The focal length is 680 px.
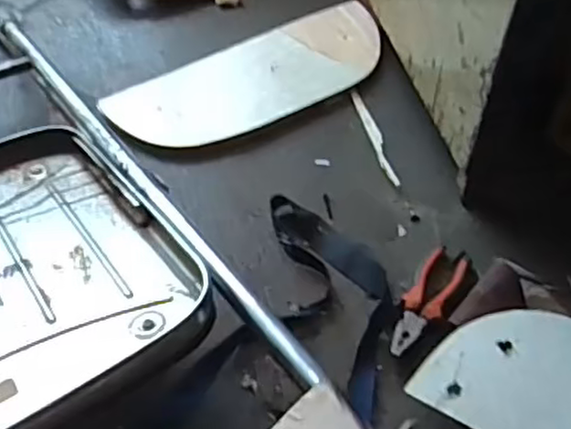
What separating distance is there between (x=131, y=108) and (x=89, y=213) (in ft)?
1.017

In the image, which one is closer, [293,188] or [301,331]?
[301,331]

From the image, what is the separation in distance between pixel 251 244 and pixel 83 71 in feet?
1.284

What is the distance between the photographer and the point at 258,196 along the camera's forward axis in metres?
0.870

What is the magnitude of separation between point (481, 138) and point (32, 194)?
0.495 meters

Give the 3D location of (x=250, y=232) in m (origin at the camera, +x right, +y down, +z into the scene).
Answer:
(-0.042, 0.022, 0.835)

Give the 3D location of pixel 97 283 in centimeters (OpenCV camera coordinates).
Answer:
(-15.8, 5.8, 57.8)

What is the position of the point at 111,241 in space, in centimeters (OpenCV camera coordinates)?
(-15.7, 2.5, 62.0)

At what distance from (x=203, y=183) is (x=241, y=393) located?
11.18 inches

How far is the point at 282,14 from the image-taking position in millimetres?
1075

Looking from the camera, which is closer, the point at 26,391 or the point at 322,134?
the point at 26,391

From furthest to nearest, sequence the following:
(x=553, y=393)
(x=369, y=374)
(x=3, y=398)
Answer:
(x=369, y=374) > (x=553, y=393) > (x=3, y=398)

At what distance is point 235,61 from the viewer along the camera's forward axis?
0.997 meters

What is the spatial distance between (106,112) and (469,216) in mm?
499

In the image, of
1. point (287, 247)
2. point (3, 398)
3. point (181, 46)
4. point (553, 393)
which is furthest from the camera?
point (181, 46)

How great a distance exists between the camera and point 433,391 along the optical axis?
26.88 inches

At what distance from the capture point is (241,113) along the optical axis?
0.933 meters

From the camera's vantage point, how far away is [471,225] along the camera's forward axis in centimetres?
85.4

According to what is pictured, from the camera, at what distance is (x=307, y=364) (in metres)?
0.484

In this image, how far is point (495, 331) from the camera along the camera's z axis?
28.13 inches

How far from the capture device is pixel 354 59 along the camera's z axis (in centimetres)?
99.5

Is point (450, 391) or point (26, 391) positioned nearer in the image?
point (26, 391)

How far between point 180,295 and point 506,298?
0.390m
